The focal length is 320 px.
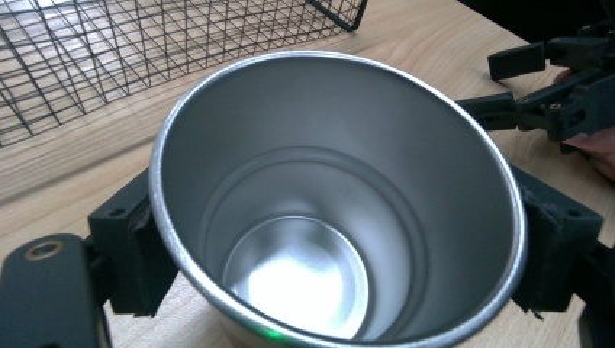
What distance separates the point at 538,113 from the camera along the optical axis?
0.604 feet

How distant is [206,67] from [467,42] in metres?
0.267

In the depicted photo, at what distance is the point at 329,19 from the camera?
0.976 ft

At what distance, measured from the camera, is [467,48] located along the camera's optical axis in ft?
1.046

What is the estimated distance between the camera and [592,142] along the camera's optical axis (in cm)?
18.9

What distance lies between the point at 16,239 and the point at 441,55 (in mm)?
336

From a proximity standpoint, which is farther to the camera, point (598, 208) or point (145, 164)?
point (598, 208)

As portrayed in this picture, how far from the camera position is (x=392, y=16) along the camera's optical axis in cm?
32.5

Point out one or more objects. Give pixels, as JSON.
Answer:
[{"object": "steel cup", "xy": [341, 210]}]

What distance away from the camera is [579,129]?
0.174 metres

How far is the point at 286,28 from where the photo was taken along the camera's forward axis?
27.3 cm

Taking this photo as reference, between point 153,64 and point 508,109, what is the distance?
23.9 cm

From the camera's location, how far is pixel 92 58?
209 millimetres

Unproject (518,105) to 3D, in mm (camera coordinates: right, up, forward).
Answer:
(130, 43, 193)

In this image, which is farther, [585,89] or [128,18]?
[128,18]

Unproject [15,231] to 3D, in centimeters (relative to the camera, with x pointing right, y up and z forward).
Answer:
(-13.1, -2.6, 14.0)

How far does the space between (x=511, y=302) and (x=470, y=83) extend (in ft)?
0.640

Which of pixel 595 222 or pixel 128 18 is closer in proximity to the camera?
pixel 595 222
